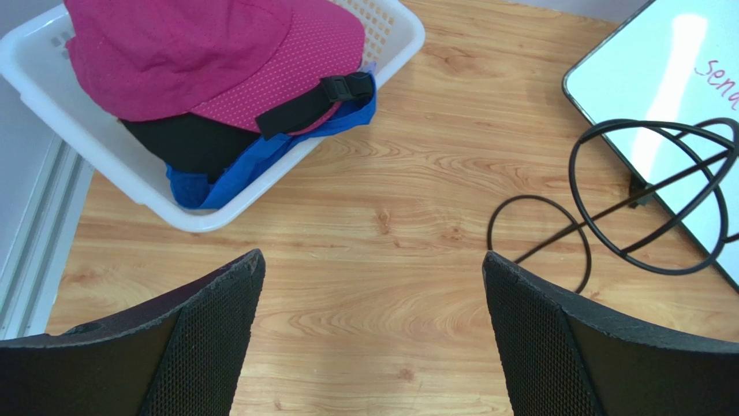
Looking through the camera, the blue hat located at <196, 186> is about 33.9 cm away.
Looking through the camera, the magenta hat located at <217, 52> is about 29.1 cm away.
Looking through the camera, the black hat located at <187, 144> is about 33.0 cm away.
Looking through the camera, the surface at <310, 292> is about 40.5 cm away.
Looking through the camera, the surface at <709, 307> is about 49.9 cm away.
